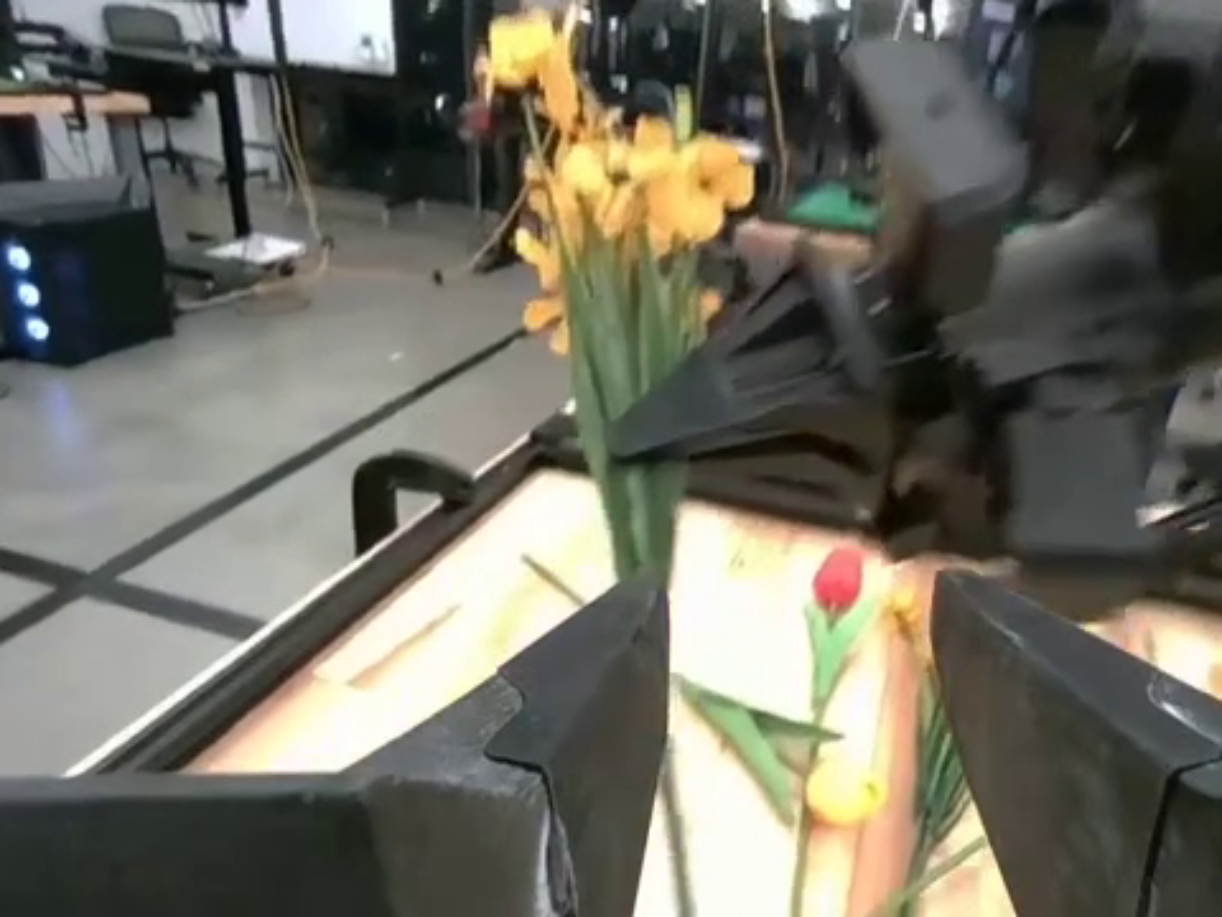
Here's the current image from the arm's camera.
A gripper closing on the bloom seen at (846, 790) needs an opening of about 3.5 cm.
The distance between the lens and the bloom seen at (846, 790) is 41.7 cm.
